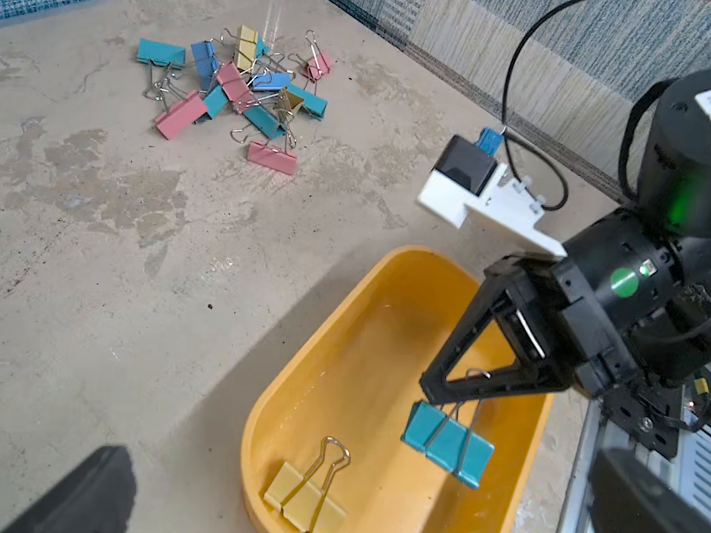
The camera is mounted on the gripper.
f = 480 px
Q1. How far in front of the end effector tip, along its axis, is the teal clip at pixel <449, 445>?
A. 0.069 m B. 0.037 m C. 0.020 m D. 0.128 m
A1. D

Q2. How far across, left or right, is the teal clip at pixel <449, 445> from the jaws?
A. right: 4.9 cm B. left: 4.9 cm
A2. A

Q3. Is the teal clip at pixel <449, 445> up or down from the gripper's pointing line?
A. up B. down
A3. B

